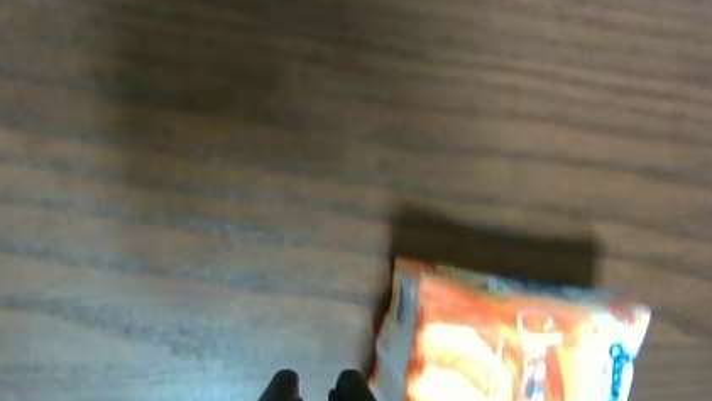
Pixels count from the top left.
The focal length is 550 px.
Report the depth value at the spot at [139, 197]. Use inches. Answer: 5.8 in
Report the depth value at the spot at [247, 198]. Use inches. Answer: 6.2 in
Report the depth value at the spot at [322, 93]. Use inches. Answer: 6.3 in
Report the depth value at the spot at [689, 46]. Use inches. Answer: 7.7 in
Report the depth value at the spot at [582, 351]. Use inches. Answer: 5.5 in
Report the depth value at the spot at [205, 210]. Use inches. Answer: 6.0 in
